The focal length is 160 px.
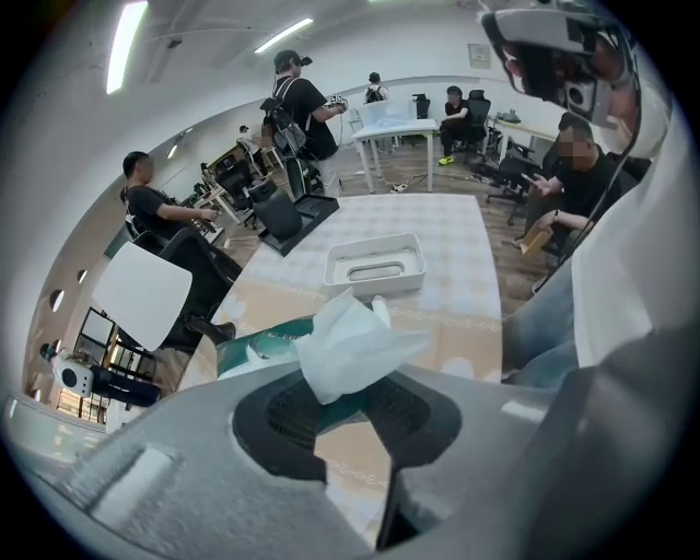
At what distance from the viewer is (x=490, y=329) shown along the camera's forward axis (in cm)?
25.2

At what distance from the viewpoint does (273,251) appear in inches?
23.65

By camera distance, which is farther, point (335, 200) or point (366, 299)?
point (335, 200)

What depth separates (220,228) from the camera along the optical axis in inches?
115.40

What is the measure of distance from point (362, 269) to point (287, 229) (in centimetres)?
33.6

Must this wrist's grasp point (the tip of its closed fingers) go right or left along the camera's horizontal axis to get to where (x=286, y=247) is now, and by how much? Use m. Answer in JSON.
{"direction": "left", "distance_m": 0.215}

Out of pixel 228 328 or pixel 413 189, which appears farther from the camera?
pixel 413 189

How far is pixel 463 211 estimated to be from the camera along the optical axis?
444mm

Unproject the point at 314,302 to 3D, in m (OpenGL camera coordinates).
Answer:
(-0.080, -0.062, -0.412)

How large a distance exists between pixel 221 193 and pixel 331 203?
111.79 inches

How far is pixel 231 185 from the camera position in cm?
187.2

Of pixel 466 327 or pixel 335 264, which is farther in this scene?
pixel 335 264

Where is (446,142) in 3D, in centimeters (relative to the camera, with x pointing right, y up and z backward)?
(159.1, 213.6, -193.5)

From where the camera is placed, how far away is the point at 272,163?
16.426 feet

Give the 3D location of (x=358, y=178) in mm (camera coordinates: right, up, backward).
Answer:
(202, 1621, -2466)

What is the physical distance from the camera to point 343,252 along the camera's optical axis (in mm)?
434

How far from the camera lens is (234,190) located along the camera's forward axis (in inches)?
76.94

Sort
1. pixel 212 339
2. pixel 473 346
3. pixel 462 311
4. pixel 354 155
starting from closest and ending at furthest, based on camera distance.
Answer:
1. pixel 473 346
2. pixel 462 311
3. pixel 212 339
4. pixel 354 155

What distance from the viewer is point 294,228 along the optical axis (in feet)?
1.939

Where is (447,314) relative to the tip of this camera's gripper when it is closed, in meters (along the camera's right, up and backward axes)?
(0.197, -0.020, -0.188)

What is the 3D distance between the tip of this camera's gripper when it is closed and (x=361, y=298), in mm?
271

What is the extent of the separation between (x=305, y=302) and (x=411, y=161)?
3.146 m

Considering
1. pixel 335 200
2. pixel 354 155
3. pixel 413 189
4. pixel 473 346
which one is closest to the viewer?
pixel 473 346

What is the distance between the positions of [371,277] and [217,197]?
3244mm

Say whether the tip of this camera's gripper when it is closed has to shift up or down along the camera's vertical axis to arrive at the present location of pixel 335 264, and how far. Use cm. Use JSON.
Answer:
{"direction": "up", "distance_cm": 9.1}

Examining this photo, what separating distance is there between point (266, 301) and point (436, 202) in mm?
641

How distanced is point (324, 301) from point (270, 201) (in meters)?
0.374
